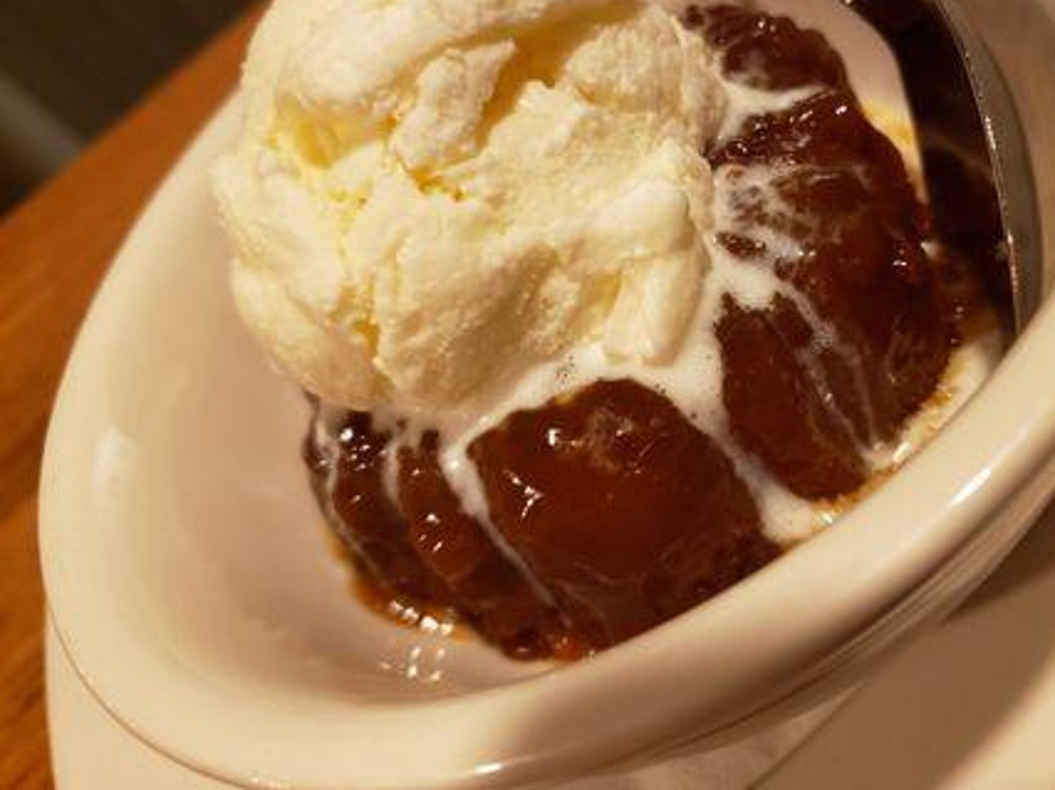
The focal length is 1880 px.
For this image, determine the depth of the ice cream scoop. Answer in cm.

The camera is separated from the ice cream scoop by 22.8 cm.

How far does the dessert lie from the point of view of this shot? Answer in cm.

The dessert appears at a camera distance of 23.3 cm.

Does the gap between the lens and the brown pudding cake exceed 9.3 cm? True or false?

True.

The spot at pixel [749, 669] is how far from the camera? Answer in cm.

The distance between the lens and the spot at pixel [749, 669] is 18.2 cm.

From the camera's point of view, is the spot at pixel [310, 352] more than 48 cm away? True or false?

False.

